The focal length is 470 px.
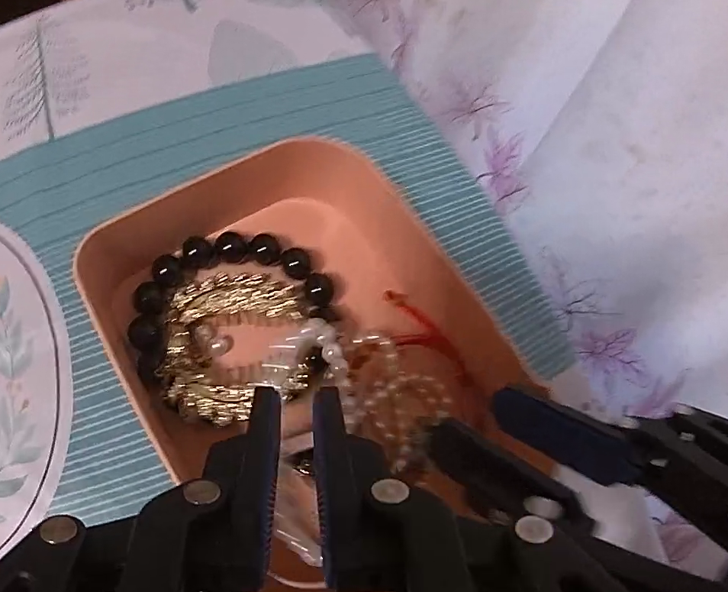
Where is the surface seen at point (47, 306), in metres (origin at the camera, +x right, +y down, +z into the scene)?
(-0.149, 0.007, 0.186)

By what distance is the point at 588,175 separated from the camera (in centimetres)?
30.7

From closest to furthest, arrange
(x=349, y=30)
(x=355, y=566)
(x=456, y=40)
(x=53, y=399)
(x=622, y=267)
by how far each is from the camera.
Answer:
(x=355, y=566) → (x=53, y=399) → (x=349, y=30) → (x=622, y=267) → (x=456, y=40)

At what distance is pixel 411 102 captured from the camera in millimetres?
284

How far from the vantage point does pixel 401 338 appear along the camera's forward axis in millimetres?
213

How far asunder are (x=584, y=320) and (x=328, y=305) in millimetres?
301

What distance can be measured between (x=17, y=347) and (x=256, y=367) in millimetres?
117

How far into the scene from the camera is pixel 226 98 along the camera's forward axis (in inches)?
9.99

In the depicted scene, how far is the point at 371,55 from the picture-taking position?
0.967 feet

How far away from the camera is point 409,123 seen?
0.902 ft

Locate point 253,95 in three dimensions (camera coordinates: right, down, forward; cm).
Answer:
(-6.4, -12.1, 25.9)

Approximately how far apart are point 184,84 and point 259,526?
263mm

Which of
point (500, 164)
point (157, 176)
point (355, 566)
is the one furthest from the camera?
point (500, 164)

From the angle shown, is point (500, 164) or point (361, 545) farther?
point (500, 164)

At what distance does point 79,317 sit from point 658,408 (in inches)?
18.42

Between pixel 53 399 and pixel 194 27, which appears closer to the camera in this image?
pixel 53 399

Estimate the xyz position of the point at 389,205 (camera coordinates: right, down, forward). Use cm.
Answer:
(1.1, -3.9, 20.0)

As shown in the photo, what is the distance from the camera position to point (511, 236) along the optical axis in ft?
0.853

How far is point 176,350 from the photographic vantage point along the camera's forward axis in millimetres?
174

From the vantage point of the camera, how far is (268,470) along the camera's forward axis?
87mm

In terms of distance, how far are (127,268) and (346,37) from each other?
0.225 metres

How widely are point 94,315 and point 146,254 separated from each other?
0.167 ft

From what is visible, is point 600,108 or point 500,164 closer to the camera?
point 600,108
